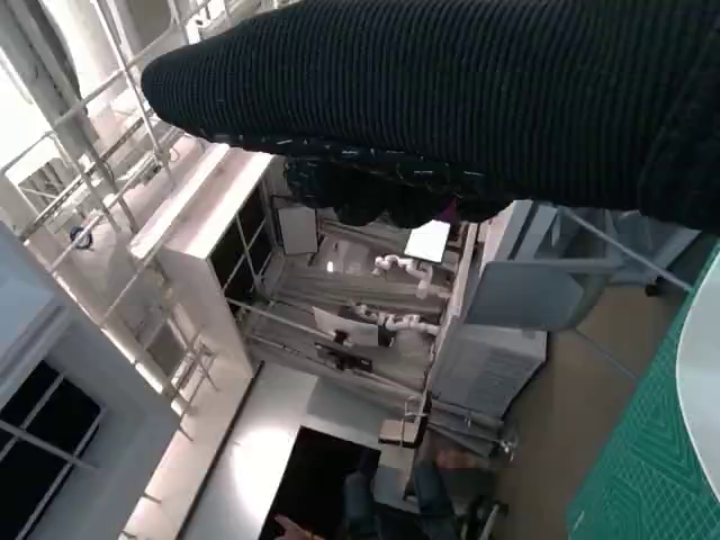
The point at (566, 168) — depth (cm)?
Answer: 6.6 cm
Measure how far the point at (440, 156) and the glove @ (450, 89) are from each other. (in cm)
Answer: 1.1 cm
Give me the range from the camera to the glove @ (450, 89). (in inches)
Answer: 2.7 in
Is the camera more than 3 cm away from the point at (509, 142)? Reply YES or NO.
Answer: YES
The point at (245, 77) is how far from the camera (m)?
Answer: 0.083 m
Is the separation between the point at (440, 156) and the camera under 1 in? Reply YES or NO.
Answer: NO
